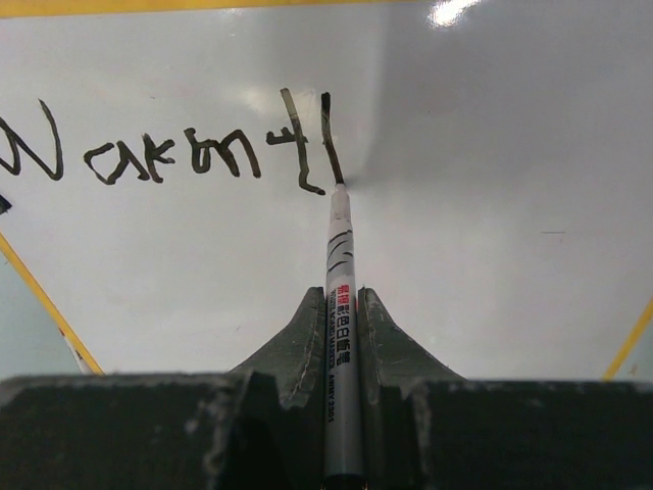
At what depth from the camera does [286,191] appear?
0.201m

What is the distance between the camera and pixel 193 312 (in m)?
0.262

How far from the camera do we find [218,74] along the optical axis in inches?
6.61

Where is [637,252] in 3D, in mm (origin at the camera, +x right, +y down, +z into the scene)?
(154, 4, 210)

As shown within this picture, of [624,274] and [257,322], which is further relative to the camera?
[257,322]

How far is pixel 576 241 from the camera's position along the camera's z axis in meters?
0.208

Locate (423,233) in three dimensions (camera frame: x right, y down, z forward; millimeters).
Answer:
(48, -6, 212)

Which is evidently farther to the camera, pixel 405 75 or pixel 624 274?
pixel 624 274

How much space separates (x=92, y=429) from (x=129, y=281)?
0.233 m

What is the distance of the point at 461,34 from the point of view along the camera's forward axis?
5.97 inches

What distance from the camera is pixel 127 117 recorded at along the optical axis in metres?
0.183

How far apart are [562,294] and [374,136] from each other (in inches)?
5.50

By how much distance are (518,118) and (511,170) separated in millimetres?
24

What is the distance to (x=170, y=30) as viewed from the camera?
158 mm

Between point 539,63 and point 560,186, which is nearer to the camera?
point 539,63

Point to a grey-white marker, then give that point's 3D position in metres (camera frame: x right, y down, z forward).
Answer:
[340, 265], at (0.005, 0.007, 0.147)

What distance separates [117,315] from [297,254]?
4.90 inches

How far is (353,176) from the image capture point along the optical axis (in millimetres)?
194
